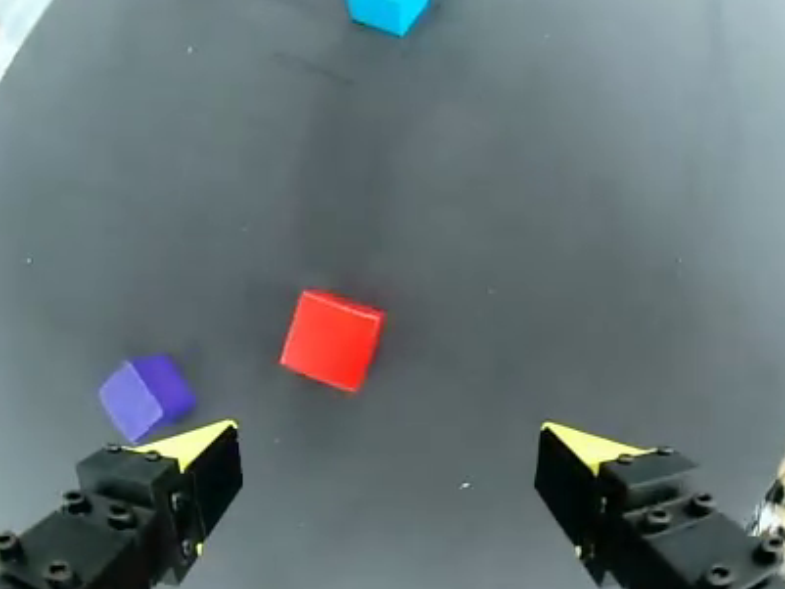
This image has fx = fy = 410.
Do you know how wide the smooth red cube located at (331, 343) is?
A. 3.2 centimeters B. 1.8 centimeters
A.
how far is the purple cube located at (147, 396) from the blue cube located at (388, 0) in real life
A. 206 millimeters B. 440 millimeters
A.
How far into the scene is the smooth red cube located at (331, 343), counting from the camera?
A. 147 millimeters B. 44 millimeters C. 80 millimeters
A.
